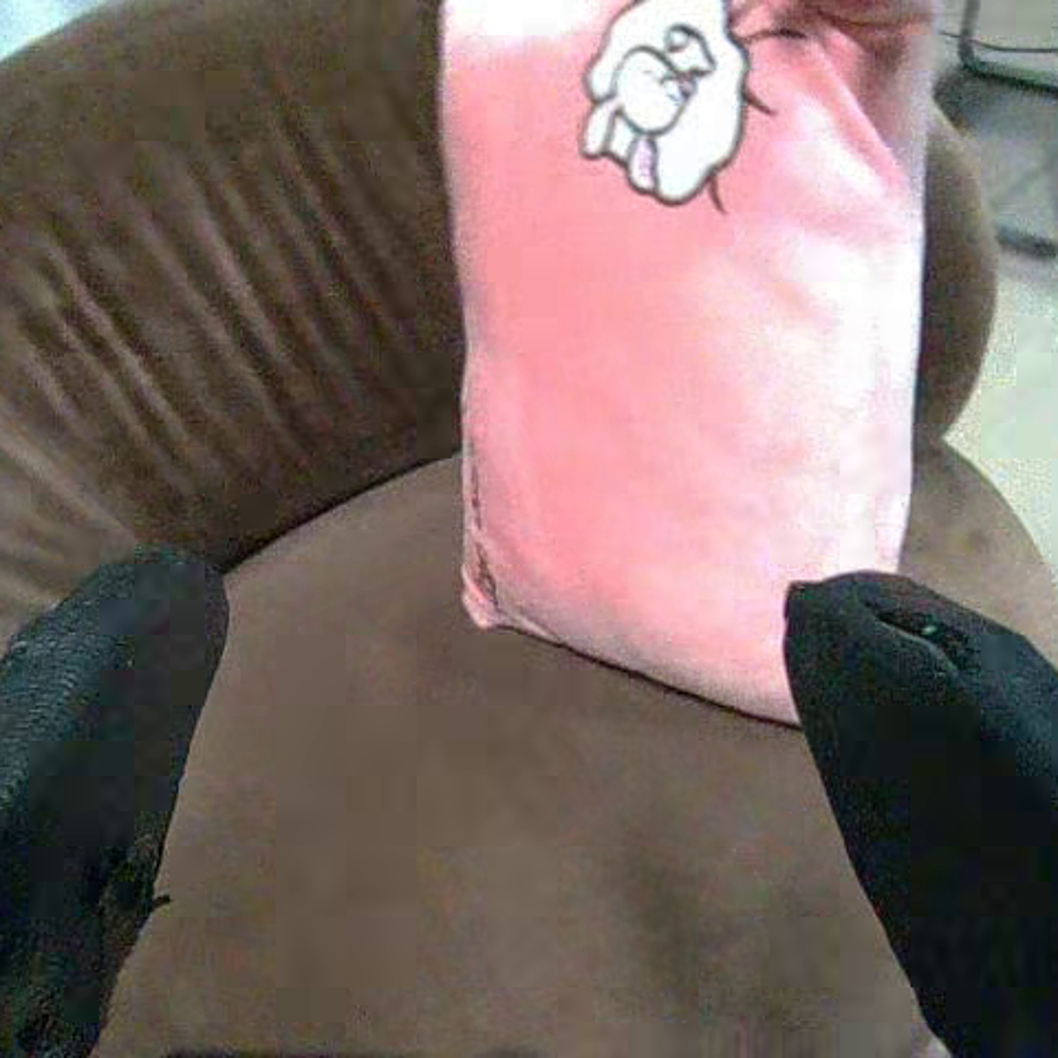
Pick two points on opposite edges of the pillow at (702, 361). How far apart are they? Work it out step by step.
True size ≈ 20.8 cm
Opposite edges: (466, 361), (915, 361)
Size in pixels = 915 - 466 = 449 px
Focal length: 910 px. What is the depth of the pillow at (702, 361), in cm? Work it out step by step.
Distance = focal length * true size / size in pixels = 910 * 20.8 / 449 = 42.2 cm
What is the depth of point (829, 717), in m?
0.09
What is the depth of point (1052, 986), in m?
0.06
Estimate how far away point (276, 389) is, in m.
0.65
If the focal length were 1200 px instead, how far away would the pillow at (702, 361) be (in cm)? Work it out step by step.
Distance = focal length * true size / size in pixels = 1200 * 20.8 / 449 = 55.6 cm
